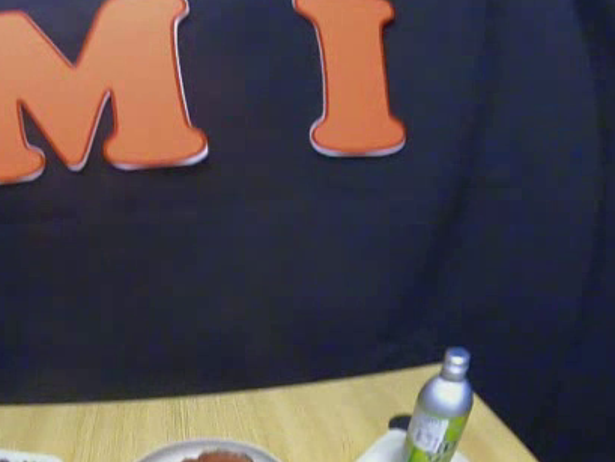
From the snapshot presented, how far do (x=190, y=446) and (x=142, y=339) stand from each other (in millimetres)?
279

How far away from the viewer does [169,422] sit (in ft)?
2.100

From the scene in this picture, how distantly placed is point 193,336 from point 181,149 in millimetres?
344

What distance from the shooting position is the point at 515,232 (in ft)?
2.776

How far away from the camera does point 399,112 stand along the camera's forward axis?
74.8 cm

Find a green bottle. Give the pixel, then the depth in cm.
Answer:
(433, 423), 48.1 cm

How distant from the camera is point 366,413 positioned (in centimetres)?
68.2

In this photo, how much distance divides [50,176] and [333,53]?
47.7cm

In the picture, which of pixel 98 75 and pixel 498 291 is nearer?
pixel 98 75

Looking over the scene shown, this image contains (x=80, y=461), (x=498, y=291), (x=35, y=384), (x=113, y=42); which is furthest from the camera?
(x=498, y=291)

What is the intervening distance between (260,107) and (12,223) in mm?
434

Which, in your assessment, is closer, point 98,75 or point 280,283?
point 98,75

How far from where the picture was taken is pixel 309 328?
0.812 metres

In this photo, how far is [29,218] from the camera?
671 millimetres

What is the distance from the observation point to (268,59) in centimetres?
68.4

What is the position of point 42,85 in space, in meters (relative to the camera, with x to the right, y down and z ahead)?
(-0.360, -0.261, 0.621)

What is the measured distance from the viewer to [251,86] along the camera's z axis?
0.689 meters

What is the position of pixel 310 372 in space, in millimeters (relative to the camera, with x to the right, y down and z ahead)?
(15, 277, 837)
